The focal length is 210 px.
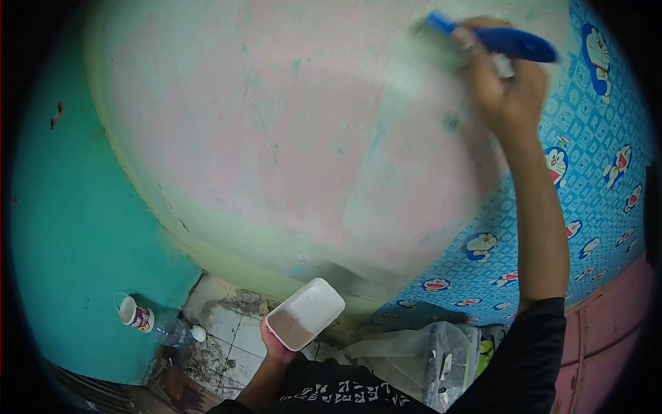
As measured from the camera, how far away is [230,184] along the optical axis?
1.621ft

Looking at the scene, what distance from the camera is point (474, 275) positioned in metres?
0.526

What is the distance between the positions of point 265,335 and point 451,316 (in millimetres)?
864

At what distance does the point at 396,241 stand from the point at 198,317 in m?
1.608

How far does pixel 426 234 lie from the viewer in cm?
44.5

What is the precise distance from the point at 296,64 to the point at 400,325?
141.6 cm

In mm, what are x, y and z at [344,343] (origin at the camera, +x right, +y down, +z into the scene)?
(57, 898, 1286)

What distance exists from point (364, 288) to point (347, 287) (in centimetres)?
7.0

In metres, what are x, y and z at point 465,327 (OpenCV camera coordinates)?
(0.490, 0.429, 0.612)

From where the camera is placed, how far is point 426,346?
541 millimetres

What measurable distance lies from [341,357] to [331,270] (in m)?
0.938

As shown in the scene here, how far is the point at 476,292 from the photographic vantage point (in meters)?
0.608

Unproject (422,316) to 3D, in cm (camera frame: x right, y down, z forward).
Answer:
(43.9, 51.7, 93.0)

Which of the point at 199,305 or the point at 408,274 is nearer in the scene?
the point at 408,274

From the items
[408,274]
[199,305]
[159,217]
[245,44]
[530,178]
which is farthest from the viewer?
[199,305]

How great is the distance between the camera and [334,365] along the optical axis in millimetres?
1244

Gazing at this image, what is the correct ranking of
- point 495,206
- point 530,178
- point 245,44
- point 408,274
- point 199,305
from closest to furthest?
point 530,178 < point 245,44 < point 495,206 < point 408,274 < point 199,305

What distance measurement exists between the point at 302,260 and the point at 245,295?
1028 millimetres

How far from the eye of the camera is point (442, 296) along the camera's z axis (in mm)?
687

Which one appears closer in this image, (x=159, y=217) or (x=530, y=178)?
(x=530, y=178)

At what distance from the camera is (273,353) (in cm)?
41.1

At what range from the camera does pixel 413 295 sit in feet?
2.410

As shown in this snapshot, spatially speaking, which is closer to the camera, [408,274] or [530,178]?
[530,178]
